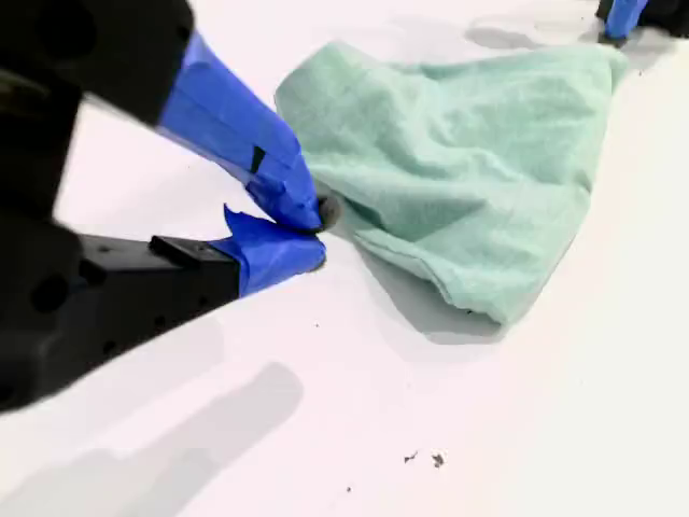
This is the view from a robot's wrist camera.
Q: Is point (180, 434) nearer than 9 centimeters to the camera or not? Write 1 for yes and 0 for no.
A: 0
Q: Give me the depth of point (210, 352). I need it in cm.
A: Somewhere near 15.8 centimeters.
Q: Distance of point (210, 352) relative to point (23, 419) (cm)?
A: About 5.4 centimeters apart.
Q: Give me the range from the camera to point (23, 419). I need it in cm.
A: About 14.1 centimeters from the camera.
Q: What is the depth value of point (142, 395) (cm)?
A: About 14.7 centimeters.
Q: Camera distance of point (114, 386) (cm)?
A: The camera is 14.9 centimeters from point (114, 386).
